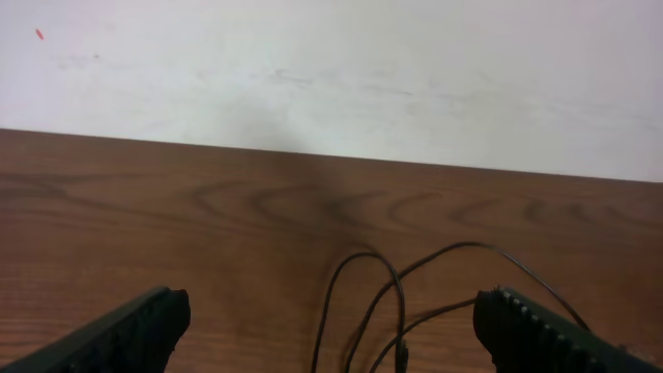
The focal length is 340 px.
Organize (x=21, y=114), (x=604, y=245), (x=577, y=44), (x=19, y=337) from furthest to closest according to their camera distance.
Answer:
(x=604, y=245)
(x=21, y=114)
(x=577, y=44)
(x=19, y=337)

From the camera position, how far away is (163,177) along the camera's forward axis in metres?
0.49

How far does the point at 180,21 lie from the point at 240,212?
0.25m

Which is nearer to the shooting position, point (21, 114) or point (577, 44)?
point (577, 44)

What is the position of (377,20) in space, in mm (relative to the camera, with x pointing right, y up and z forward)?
(50, 192, 387)

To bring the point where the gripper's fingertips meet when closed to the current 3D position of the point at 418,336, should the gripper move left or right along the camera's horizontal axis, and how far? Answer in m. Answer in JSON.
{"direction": "right", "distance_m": 0.105}

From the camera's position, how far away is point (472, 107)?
0.49 m

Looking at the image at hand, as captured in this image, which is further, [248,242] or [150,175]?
[150,175]

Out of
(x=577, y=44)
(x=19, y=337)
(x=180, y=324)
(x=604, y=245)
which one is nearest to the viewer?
(x=180, y=324)

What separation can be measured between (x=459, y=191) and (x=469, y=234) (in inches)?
3.24

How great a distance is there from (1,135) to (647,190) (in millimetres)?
1108

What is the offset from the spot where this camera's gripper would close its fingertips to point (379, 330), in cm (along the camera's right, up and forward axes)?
(5.7, -14.2, 31.7)

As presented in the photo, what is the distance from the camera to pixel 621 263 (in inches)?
20.64

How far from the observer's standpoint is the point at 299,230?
0.48 metres

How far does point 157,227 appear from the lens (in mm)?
449

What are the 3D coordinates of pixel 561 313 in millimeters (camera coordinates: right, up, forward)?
(314, -174, 459)

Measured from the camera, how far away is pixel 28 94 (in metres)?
0.46

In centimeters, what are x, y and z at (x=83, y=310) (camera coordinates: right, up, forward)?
(-28.4, -14.0, 37.7)

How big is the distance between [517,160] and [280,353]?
1.628 feet

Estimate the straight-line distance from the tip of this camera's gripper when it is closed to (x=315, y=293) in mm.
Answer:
348

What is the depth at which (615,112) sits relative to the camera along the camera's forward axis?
50.6 centimetres

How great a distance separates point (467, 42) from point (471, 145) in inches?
7.56

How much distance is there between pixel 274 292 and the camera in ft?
1.38

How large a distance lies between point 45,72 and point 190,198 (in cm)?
24.0

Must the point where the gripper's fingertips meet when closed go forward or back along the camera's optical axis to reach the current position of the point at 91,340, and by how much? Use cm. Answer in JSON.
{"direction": "back", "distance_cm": 3.2}

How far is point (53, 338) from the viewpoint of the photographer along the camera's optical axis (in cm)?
35.7

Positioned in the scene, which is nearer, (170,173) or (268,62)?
(268,62)
